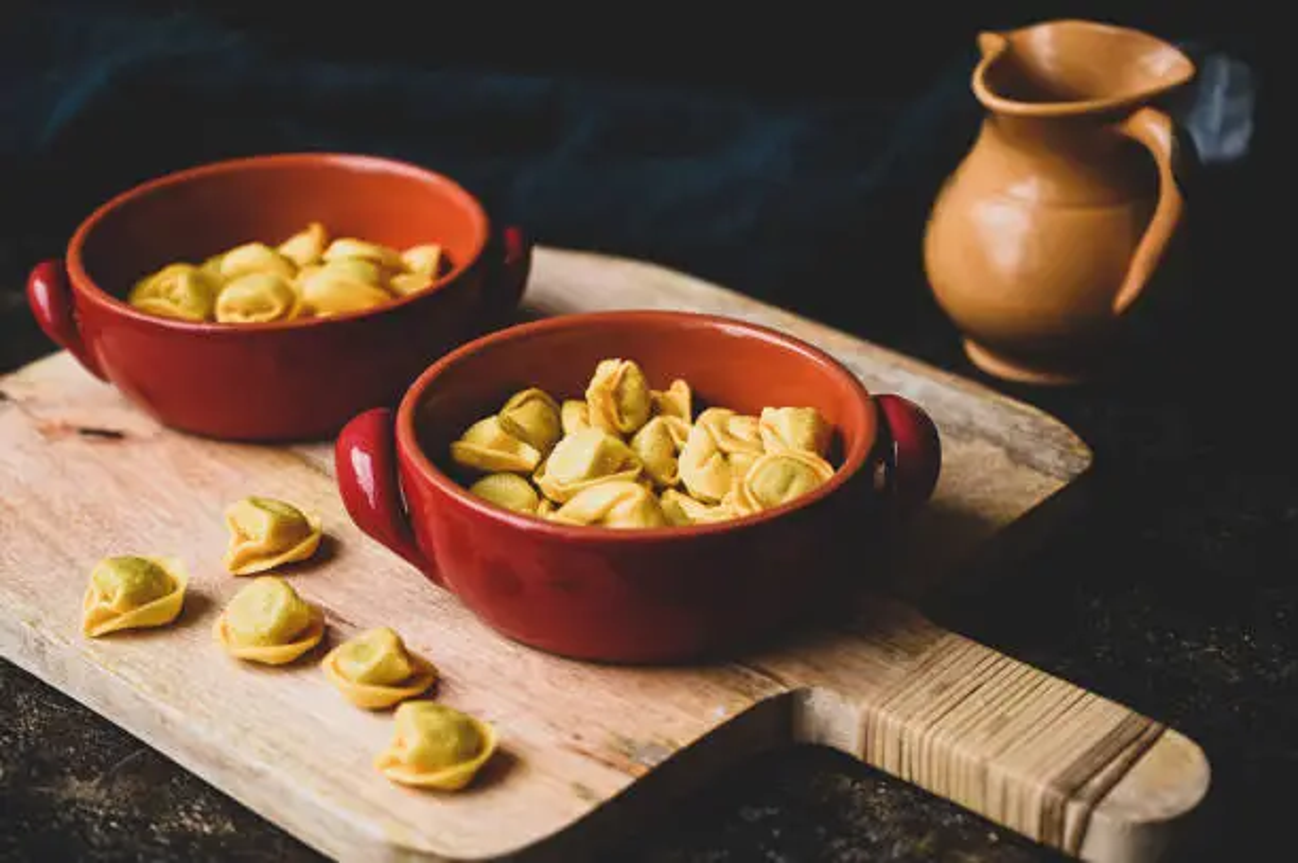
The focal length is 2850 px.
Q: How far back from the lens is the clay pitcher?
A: 946 mm
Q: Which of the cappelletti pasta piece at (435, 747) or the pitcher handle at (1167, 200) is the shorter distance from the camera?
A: The cappelletti pasta piece
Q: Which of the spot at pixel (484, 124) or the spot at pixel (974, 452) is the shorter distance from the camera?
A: The spot at pixel (974, 452)
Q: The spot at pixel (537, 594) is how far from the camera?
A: 789 mm
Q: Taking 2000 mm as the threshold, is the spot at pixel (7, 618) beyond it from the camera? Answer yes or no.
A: No
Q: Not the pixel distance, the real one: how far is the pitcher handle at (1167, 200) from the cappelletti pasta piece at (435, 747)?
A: 322 mm
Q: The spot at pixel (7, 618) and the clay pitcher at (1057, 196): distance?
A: 367 mm
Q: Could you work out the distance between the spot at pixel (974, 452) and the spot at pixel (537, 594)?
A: 189 mm
